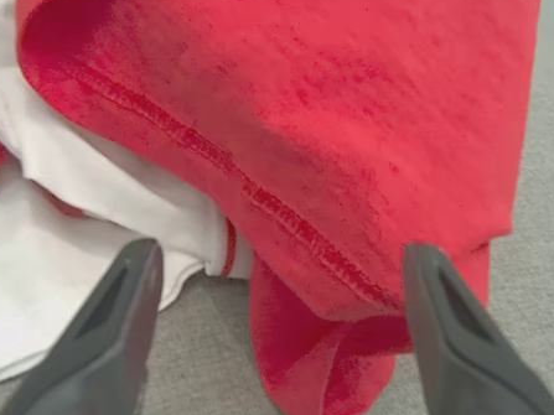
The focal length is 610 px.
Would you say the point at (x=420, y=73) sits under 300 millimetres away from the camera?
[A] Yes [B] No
A

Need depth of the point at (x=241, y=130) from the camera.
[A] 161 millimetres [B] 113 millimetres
A

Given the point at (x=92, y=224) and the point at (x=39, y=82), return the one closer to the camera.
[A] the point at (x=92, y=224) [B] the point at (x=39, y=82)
B

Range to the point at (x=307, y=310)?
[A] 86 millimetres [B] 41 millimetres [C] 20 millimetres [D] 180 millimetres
D

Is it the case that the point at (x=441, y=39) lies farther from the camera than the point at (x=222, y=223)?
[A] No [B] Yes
A

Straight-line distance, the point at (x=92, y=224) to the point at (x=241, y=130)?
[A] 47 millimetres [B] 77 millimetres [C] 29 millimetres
B

